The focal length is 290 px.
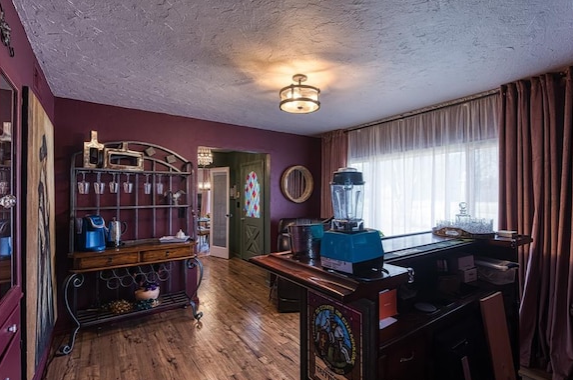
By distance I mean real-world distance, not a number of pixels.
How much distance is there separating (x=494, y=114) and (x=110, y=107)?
4012 millimetres

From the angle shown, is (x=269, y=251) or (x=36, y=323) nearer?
(x=36, y=323)

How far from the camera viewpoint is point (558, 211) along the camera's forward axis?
2.31 meters

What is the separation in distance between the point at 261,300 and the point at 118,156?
7.92 feet

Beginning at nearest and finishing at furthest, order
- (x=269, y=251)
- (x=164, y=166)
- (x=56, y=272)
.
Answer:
(x=56, y=272) < (x=164, y=166) < (x=269, y=251)

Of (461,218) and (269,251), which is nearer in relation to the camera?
(461,218)

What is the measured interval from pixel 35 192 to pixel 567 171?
393 cm

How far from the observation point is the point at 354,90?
2760mm

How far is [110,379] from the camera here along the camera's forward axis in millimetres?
2299

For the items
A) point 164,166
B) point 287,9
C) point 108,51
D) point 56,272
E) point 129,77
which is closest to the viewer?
point 287,9

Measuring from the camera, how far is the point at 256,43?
75.4 inches

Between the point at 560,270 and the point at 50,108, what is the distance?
4674 millimetres

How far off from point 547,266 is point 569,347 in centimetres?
61

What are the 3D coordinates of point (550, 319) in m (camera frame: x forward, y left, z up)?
(2.33, -2.16, -1.06)

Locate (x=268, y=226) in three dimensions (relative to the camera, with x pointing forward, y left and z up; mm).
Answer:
(4767, 291, -589)

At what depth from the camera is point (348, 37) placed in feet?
5.99

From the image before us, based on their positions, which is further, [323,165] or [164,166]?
[323,165]

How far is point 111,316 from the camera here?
118 inches

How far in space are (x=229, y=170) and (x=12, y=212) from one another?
4.62 meters

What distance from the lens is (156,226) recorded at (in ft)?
11.7

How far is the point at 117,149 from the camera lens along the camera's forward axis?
127 inches

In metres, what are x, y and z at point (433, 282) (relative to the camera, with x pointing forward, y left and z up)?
(2.00, -1.02, -0.64)

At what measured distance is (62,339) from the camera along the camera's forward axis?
2.95m
